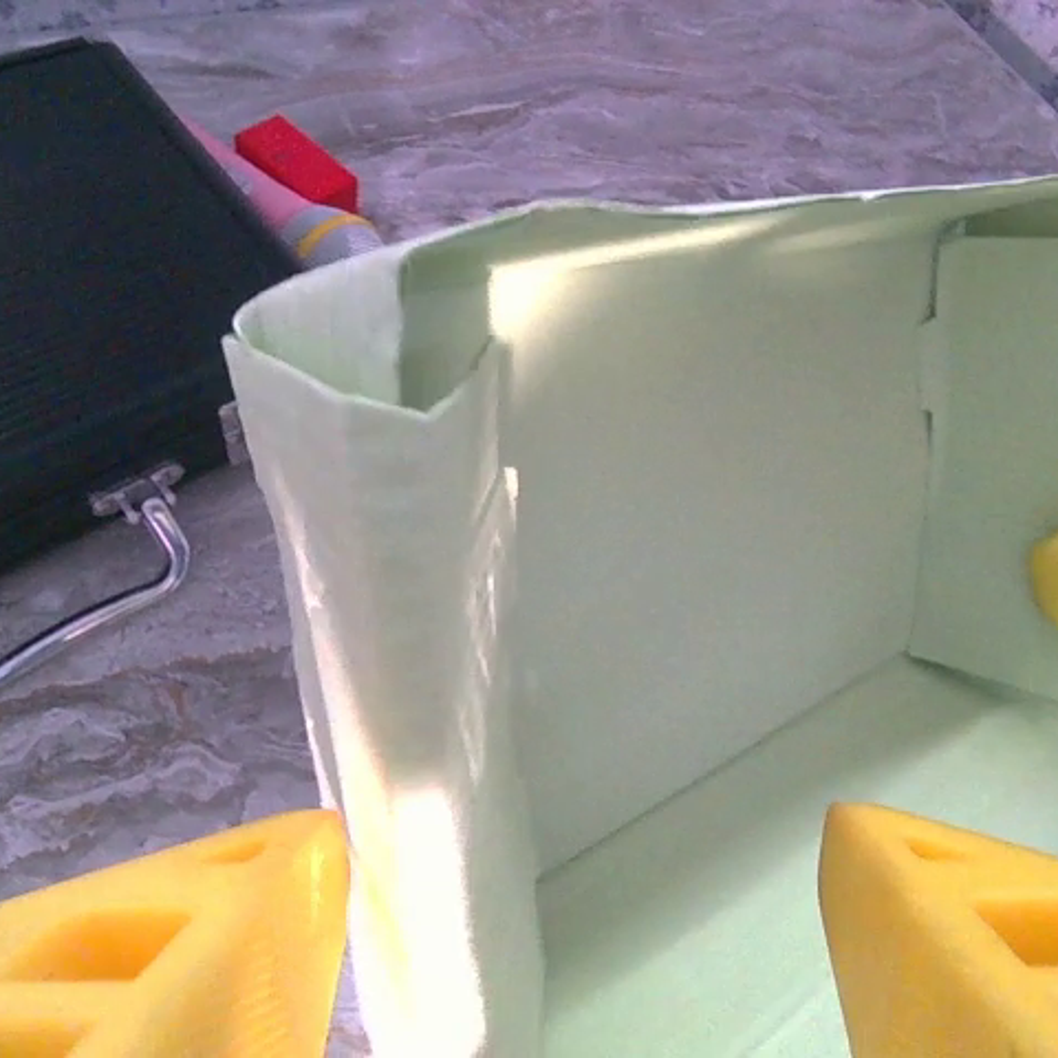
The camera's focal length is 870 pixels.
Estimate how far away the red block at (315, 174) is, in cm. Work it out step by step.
True size ~ 6.6 cm
Edge pixels: (249, 127), (355, 203)
Apparent size = sqrt((355 - 249)**2 + (203 - 127)**2) = 130 px
Distance from the camera = focal length * true size / apparent size = 870 * 6.6 / 130 = 44.2 cm
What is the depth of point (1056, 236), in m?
0.16
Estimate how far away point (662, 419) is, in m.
0.14
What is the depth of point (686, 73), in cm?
59.0
